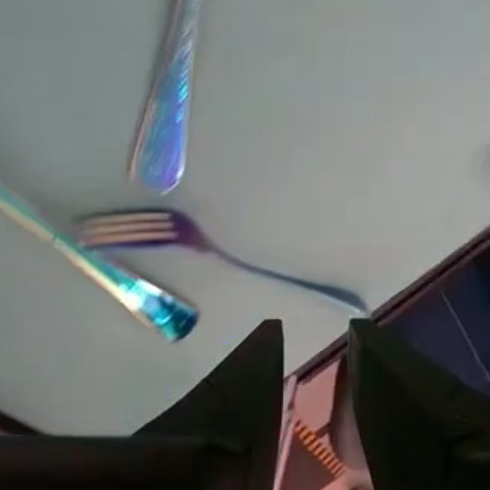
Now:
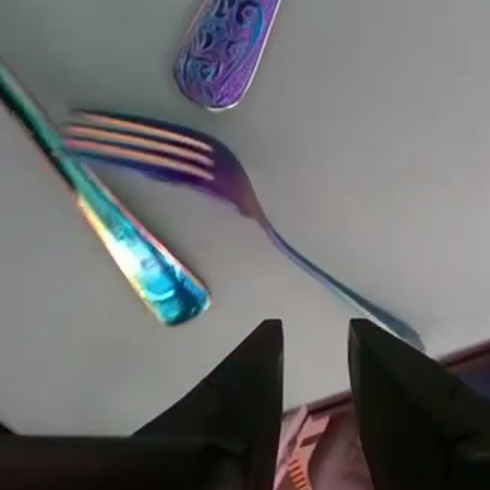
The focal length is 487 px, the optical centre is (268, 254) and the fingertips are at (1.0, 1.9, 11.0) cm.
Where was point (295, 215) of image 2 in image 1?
[244, 240]
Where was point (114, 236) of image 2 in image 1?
[121, 290]
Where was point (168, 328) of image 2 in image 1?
[174, 343]
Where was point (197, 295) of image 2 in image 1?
[189, 314]
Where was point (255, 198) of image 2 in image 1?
[210, 239]
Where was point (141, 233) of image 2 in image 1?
[139, 283]
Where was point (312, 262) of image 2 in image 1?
[262, 269]
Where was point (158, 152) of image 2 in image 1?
[138, 230]
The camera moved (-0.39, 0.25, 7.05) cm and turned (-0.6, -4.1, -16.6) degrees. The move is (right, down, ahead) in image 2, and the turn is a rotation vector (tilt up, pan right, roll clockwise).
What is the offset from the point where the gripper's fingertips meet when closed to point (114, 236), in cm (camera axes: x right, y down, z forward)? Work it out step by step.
In image 1: (121, 290)
Lens distortion: small
With the camera's turn undone = (121, 290) rotated by (0.6, 4.1, 16.6) degrees = (155, 247)
Disparity in x = 155 - 114 = 41 px
Pixels from centre = 155 - 268 = -113 px
Depth = (focal length * move right - pixels from centre * move ahead) / disparity = (487 * (-0.39) - (-113) * 7.05) / 41 = (-189.93 - (-796.65)) / 41 = 606.72 / 41 = 14.8 cm
Right of the camera = (x - centre x) * depth / focal length = (114 - 268) * 14.8 / 487 = -4.7 cm
Down from the camera = (y - centre y) * depth / focal length = (236 - 254) * 14.8 / 487 = -0.5 cm
Offset = (right, down, depth) - fingertips = (-4.7, -0.5, 14.8) - (1.0, 1.9, 11.0) = (-5.7, -2.4, 3.8) cm
If I closed now, would that point be between the fingertips? no
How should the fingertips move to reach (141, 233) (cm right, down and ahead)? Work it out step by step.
In image 1: (139, 283)
Lens distortion: small
With the camera's turn undone = (139, 283) rotated by (0.6, 4.1, 16.6) degrees = (173, 245)
Disparity in x = 173 - 141 = 32 px
Pixels from centre = 173 - 268 = -95 px
Depth = (focal length * move right - pixels from centre * move ahead) / disparity = (487 * (-0.39) - (-95) * 7.05) / 32 = (-189.93 - (-669.75)) / 32 = 479.82 / 32 = 15.0 cm
Right of the camera = (x - centre x) * depth / focal length = (141 - 268) * 15.0 / 487 = -3.9 cm
Down from the camera = (y - centre y) * depth / focal length = (233 - 254) * 15.0 / 487 = -0.6 cm
Offset = (right, down, depth) - fingertips = (-3.9, -0.6, 15.0) - (1.0, 1.9, 11.0) = (-4.9, -2.5, 4.0) cm
If I closed now, would that point be between the fingertips? no
